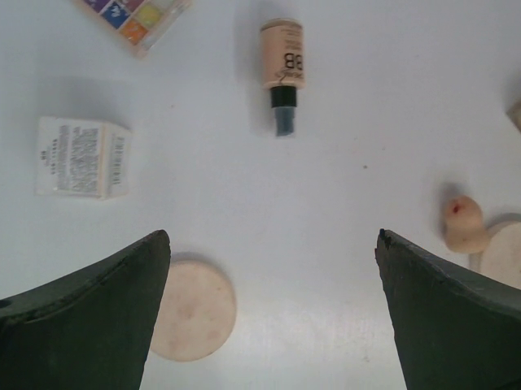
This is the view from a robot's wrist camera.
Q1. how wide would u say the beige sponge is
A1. 3.7 centimetres.

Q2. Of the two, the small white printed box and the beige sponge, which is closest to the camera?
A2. The small white printed box.

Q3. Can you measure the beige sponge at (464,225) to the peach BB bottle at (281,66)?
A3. 21.7 centimetres.

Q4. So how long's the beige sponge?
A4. 5.5 centimetres.

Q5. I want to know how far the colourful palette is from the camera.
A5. 29.5 centimetres.

